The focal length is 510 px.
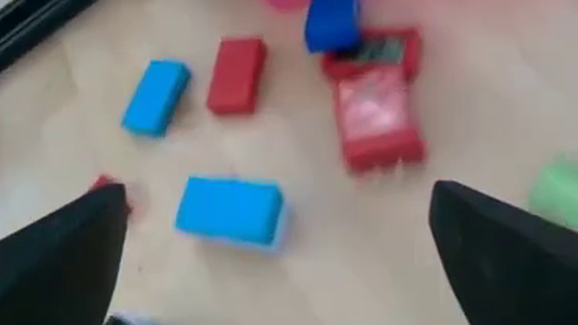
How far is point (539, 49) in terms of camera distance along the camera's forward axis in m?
0.317

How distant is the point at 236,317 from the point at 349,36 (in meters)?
0.191

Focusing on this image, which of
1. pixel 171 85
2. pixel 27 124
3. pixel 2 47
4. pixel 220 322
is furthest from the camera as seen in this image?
pixel 2 47

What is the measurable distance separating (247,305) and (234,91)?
14.7cm

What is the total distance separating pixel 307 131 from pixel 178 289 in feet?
0.441

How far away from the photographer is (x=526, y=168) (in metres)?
0.291

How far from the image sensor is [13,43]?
495 mm

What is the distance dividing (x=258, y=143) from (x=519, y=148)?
16.2 centimetres

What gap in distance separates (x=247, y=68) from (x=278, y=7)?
0.066 meters

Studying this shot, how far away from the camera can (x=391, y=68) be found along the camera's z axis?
0.316 metres

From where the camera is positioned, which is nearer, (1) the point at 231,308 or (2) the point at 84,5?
(1) the point at 231,308

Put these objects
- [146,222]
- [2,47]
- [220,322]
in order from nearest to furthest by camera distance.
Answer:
[220,322] → [146,222] → [2,47]

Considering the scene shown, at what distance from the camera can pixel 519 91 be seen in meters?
0.311

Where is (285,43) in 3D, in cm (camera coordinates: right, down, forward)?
(-0.4, -9.2, 38.9)

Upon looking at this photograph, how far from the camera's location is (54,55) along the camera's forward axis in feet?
1.600

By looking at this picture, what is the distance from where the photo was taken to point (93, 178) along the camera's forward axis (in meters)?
0.397

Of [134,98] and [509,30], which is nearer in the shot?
[509,30]

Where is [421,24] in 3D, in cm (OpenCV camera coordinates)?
(9.0, -9.5, 35.3)

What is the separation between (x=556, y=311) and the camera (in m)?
0.076

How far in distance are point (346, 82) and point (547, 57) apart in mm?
119

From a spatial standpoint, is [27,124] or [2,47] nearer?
[27,124]

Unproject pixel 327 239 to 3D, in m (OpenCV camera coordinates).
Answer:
(0.022, 0.045, 0.312)

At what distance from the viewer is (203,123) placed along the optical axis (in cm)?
38.2
